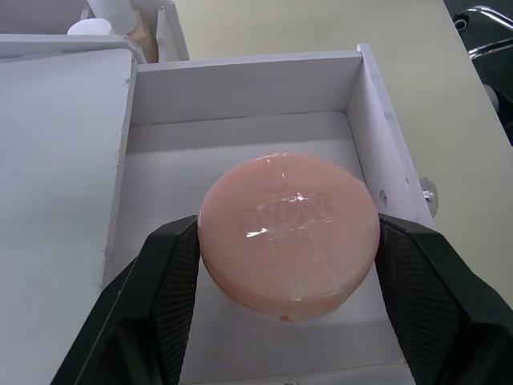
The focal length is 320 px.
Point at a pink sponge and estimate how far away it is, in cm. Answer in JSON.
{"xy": [288, 233], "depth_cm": 9.1}
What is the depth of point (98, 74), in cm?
13.3
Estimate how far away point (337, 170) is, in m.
0.10
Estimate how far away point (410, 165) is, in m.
0.12
